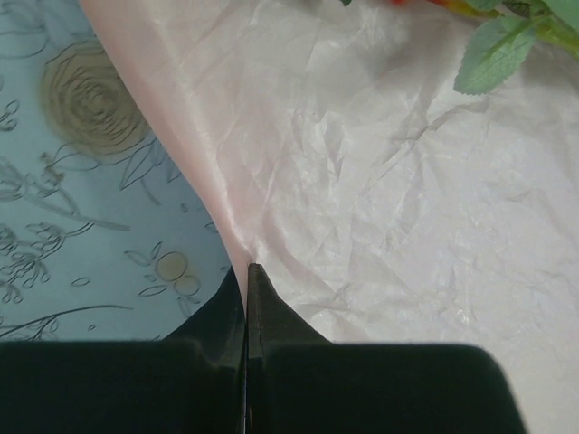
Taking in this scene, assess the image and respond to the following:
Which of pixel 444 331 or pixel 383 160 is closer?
pixel 383 160

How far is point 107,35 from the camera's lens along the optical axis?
124 millimetres

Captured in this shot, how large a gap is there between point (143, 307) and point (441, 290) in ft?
0.42

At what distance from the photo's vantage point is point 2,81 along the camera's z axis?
0.12m

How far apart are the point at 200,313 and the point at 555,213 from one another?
162 mm

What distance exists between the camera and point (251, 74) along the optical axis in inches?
5.47

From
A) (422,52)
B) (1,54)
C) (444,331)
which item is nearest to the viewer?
(1,54)

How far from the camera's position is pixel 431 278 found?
0.17 metres

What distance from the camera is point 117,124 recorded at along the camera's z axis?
0.13 m

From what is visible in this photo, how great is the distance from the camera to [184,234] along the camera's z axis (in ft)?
0.48

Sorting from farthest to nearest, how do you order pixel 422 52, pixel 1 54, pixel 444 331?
pixel 444 331 > pixel 422 52 > pixel 1 54

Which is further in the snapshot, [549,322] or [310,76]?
[549,322]

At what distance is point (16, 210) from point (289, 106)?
107 millimetres

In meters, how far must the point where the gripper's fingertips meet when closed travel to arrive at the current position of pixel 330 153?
0.05

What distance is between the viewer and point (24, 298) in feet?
0.46

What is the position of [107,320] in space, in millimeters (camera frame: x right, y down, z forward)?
(-73, 41, 148)

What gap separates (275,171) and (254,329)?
7.8 centimetres

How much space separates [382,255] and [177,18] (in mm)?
119

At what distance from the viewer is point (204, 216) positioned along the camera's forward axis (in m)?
0.14

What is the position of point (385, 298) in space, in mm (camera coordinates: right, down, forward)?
(41, 35, 171)

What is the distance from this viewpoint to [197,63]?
0.443 feet

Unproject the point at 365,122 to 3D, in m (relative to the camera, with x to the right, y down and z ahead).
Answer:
(0.028, -0.036, 0.151)

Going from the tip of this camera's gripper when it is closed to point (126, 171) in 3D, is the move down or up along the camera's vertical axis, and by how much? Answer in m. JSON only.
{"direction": "up", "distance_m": 0.037}

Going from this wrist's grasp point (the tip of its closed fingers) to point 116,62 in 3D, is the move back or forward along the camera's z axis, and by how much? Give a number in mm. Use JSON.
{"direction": "back", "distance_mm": 21}

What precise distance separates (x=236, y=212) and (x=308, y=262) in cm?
3.6

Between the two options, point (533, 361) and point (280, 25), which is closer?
point (280, 25)

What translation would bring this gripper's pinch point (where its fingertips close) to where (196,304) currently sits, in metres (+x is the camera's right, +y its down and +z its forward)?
(-0.022, 0.015, 0.005)
